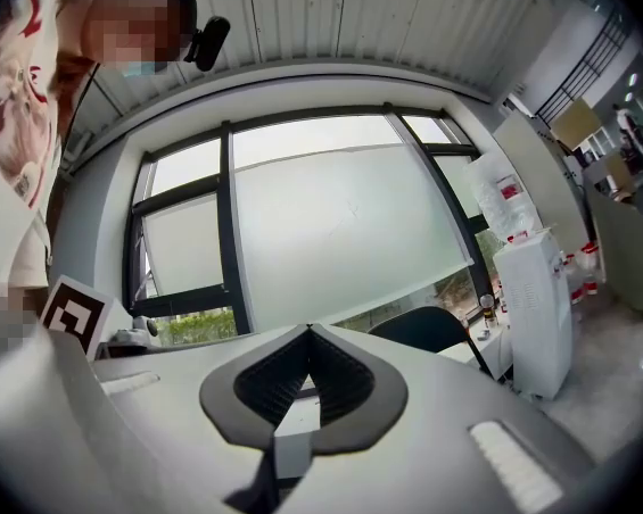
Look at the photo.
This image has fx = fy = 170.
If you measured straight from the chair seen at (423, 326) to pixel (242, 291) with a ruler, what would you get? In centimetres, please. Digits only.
85.6

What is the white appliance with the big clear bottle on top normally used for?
Dispensing drinking water

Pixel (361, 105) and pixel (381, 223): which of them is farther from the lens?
pixel (361, 105)

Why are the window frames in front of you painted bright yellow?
The window frames are not yellow; they are dark, close to black.

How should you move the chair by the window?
Grip it firmly by its backrest and pull it back slowly so it doesn't knock into anything nearby.

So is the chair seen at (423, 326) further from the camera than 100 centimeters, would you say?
No

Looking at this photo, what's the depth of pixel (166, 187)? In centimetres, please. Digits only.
109.7

